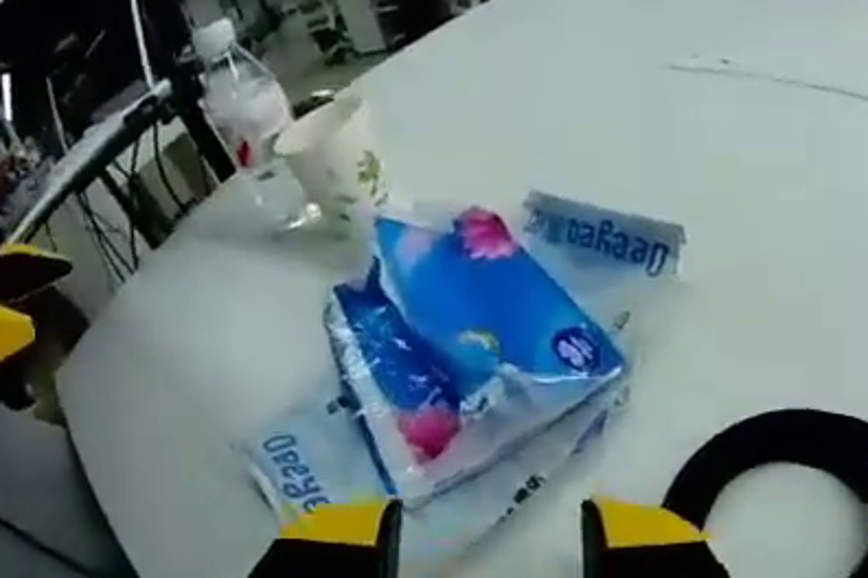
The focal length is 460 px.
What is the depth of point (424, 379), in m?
0.20
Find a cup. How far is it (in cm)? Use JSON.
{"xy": [327, 147], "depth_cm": 26.5}
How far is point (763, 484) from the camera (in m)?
0.14
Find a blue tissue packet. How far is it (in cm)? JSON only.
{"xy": [463, 347], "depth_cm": 18.0}
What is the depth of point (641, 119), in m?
0.34
